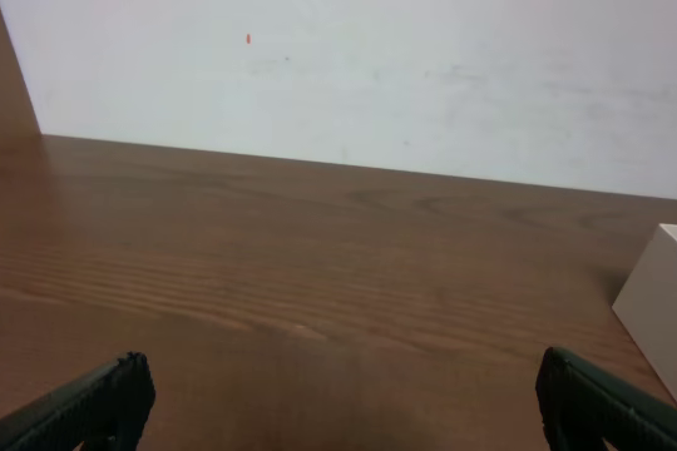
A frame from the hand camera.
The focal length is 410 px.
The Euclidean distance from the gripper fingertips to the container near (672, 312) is 0.316 meters.
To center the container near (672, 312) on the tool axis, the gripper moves 0.245 meters right and 0.112 meters down.
